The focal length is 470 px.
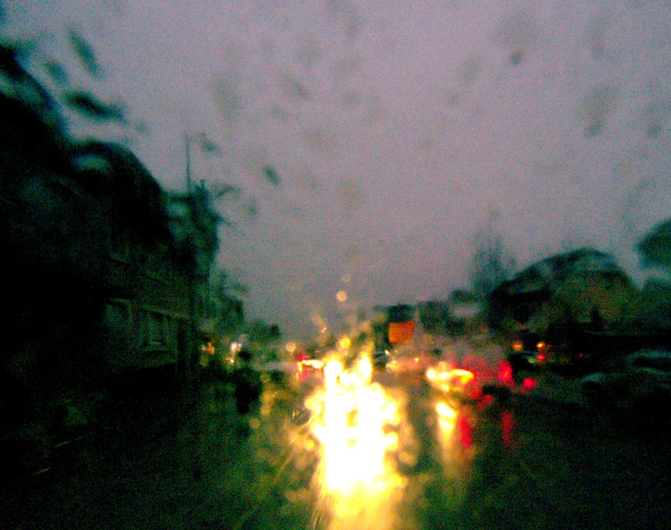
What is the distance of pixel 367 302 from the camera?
126 feet

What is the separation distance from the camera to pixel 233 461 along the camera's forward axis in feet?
23.5

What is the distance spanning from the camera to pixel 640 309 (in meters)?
44.2

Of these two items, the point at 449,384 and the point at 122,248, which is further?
the point at 122,248

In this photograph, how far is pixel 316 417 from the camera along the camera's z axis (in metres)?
12.3

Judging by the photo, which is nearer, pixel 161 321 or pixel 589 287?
pixel 161 321

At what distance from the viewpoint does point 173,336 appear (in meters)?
23.1

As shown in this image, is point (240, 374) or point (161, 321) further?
point (161, 321)

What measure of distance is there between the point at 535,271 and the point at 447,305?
78.6 ft

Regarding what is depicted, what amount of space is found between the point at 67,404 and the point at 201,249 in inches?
122

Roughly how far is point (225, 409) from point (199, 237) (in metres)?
6.64

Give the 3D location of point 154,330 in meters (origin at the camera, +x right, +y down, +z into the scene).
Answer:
(-7.61, 2.87, 21.05)

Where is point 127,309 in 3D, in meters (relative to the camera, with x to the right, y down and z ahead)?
(-7.18, 1.67, 17.49)

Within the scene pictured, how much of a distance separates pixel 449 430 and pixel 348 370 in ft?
38.4

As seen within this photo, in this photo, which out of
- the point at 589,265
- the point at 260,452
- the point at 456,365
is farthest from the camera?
the point at 589,265

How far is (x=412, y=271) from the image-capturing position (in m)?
38.4

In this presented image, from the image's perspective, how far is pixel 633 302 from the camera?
44132 millimetres

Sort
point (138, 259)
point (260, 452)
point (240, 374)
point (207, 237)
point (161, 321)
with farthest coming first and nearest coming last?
point (161, 321), point (138, 259), point (240, 374), point (260, 452), point (207, 237)

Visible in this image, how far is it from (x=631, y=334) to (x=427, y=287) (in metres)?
19.5

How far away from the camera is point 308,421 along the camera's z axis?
450 inches

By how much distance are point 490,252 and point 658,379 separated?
40.4ft

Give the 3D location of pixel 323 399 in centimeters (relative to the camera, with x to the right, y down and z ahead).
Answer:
(-47, 503, 1725)

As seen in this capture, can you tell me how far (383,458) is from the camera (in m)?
7.26
